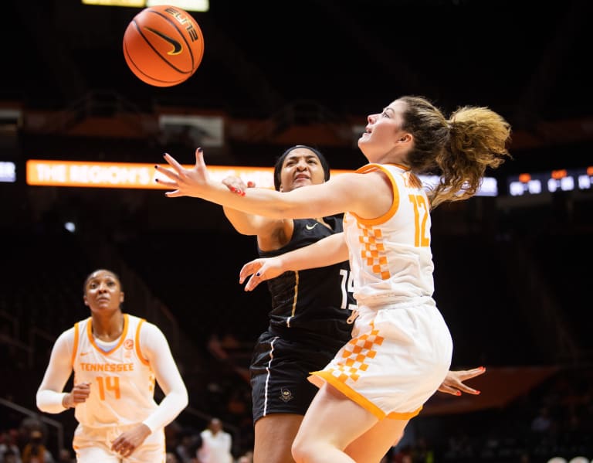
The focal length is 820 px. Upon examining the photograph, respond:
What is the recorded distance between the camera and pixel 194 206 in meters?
20.1

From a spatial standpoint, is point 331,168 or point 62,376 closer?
point 62,376

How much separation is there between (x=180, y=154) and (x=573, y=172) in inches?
337

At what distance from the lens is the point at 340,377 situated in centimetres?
282

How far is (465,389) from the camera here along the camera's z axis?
3.44m

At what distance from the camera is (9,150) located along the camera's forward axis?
16125mm

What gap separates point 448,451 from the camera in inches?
527

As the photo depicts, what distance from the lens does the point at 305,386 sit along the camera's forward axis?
11.6 feet

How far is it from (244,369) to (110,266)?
15.1 feet

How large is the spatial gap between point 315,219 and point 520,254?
16.4 metres

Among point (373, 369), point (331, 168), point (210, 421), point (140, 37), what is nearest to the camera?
point (373, 369)

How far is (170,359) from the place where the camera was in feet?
16.2

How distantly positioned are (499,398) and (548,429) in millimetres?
1397

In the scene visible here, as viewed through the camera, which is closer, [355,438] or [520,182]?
[355,438]

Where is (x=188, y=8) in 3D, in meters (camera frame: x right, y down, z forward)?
(-2.60, -5.36, 19.73)

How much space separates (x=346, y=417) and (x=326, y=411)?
0.07 metres

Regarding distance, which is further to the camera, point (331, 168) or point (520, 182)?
point (520, 182)

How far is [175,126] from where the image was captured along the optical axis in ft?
56.4

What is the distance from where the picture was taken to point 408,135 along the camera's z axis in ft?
10.6

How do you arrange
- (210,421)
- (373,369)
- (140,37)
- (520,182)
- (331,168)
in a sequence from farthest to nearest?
1. (520,182)
2. (331,168)
3. (210,421)
4. (140,37)
5. (373,369)

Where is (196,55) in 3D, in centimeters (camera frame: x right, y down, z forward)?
(-53, -94, 437)

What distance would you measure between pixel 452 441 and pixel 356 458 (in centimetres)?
1105

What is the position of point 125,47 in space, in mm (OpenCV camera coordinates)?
(-934, -1004, 4469)
